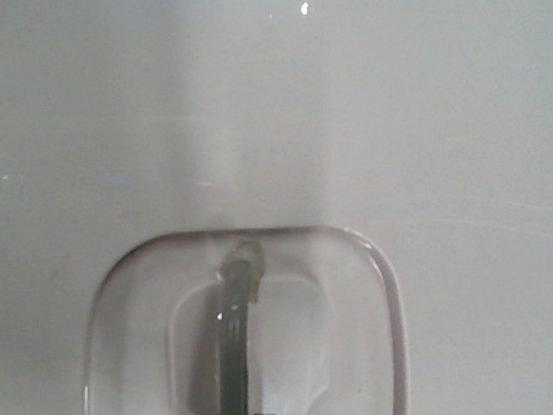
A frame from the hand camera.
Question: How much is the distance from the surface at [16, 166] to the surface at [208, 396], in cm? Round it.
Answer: The distance is about 10 cm.

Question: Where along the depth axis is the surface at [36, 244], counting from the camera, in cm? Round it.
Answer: Roughly 19 cm from the viewpoint.

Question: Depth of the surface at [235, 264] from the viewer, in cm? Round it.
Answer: About 20 cm.

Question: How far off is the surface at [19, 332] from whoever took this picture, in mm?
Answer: The surface at [19, 332] sits about 191 mm away.

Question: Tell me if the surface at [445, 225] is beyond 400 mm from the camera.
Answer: No.

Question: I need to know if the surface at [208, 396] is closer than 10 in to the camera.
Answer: Yes.

